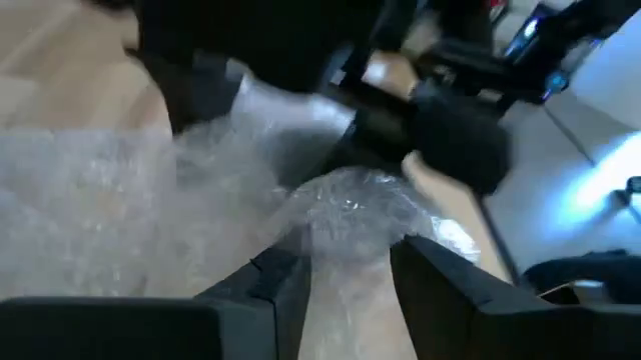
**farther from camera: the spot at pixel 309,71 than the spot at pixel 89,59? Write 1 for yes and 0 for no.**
0

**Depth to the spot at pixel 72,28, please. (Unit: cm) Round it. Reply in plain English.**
33 cm or so.

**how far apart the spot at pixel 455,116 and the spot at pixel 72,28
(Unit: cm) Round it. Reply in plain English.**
Best guess: 39 cm.

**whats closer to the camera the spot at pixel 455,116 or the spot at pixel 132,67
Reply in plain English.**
The closer one is the spot at pixel 455,116.

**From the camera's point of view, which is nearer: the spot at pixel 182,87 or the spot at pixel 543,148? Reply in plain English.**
That's the spot at pixel 182,87.

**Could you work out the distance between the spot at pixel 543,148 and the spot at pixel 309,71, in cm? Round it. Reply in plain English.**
About 241 cm.

